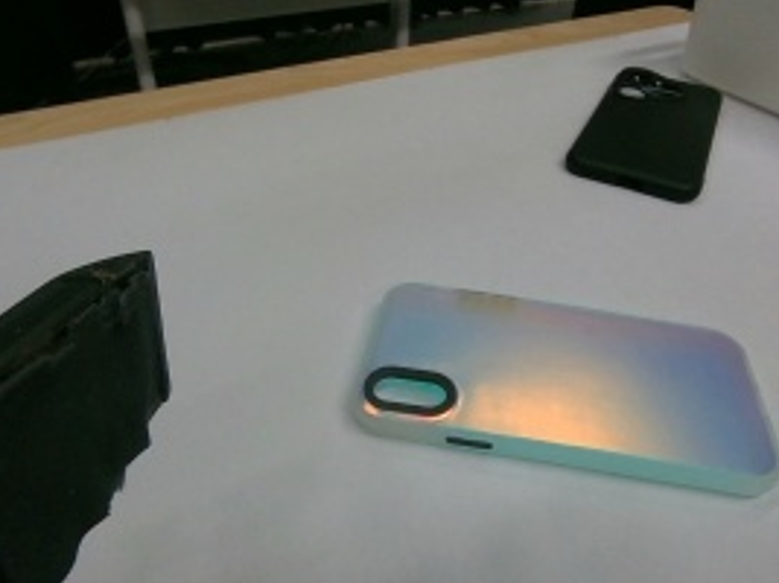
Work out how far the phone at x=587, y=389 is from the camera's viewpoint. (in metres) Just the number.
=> 0.225
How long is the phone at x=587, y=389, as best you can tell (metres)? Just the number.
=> 0.142
